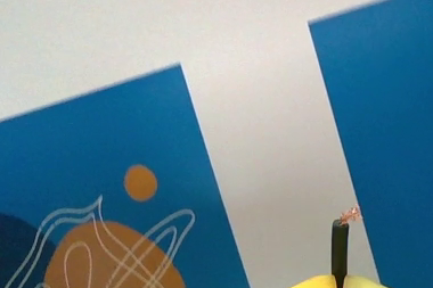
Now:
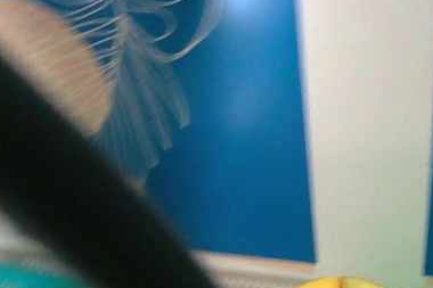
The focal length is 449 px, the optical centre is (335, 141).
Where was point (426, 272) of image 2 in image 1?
out of view
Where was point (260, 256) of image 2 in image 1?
out of view
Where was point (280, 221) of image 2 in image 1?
out of view
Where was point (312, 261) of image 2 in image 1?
out of view
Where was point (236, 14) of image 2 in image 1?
out of view
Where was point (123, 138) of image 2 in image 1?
out of view
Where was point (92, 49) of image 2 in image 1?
out of view
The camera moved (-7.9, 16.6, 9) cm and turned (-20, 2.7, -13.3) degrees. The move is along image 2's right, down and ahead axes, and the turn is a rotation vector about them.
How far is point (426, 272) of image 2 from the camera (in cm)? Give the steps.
In image 1: out of view, so can't triangulate
Depth by eye ≈ 50.9 cm
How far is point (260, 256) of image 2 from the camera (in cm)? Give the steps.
In image 1: out of view, so can't triangulate
Depth by eye ≈ 54.5 cm
